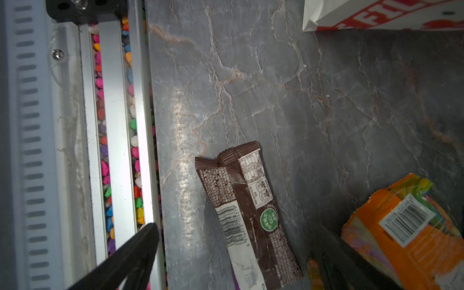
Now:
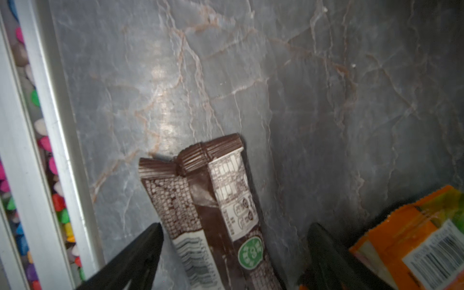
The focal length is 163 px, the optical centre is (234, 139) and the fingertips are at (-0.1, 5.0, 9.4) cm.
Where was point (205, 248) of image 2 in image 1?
[238, 213]
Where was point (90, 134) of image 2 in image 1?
[164, 143]
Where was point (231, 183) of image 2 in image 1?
[254, 169]
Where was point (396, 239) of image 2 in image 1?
[375, 211]
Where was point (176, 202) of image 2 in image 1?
[219, 182]
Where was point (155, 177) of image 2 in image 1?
[205, 168]
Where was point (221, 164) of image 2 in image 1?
[247, 158]
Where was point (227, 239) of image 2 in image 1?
[252, 207]
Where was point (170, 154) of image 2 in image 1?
[212, 156]
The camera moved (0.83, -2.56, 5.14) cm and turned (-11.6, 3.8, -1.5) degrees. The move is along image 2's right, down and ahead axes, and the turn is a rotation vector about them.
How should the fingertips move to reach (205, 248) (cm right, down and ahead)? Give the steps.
Same point in image 1: (238, 213)
Lens distortion: small
With the camera's turn undone = (238, 213) rotated by (11.6, -3.8, 1.5) degrees = (226, 176)
Disparity in y = 176 − 248 = -72 px
Pixels from centre = 176 − 139 = 37 px
Depth = (focal length × move down − pixels from centre × move ahead) ÷ disparity = (163 × (-2.56) − 37 × 5.14) ÷ (-72) = (-417.28 − 190.18) ÷ (-72) = -607.46 ÷ (-72) = 8.4 cm
Right of the camera ≈ -1.5 cm
Down from the camera ≈ 5.3 cm
Offset = (right, down, depth) − fingertips = (-1.5, 5.3, 8.4) − (-0.1, 5.0, 9.4) = (-1.4, 0.3, -1.0) cm
Between the fingers? yes
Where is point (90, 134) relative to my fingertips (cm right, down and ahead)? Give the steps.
Same point in image 1: (164, 143)
Lens distortion: small
With the camera's turn undone = (164, 143) rotated by (11.6, -3.8, 1.5) degrees = (150, 107)
Disparity in x = 150 − 90 = 60 px
Pixels from centre = 150 − 234 = -84 px
Depth = (focal length × move right − pixels from centre × move ahead) ÷ disparity = (163 × 0.83 − (-84) × 5.14) ÷ 60 = (135.29 − (-431.76)) ÷ 60 = 567.05 ÷ 60 = 9.5 cm
Right of the camera = (x − centre x) × depth ÷ focal length = (90 − 234) × 9.5 ÷ 163 = -8.4 cm
Down from the camera = (y − centre y) × depth ÷ focal length = (134 − 139) × 9.5 ÷ 163 = -0.3 cm
Offset = (right, down, depth) − fingertips = (-8.4, -0.3, 9.5) − (-0.1, 5.0, 9.4) = (-8.3, -5.3, 0.1) cm
Between the fingers? no
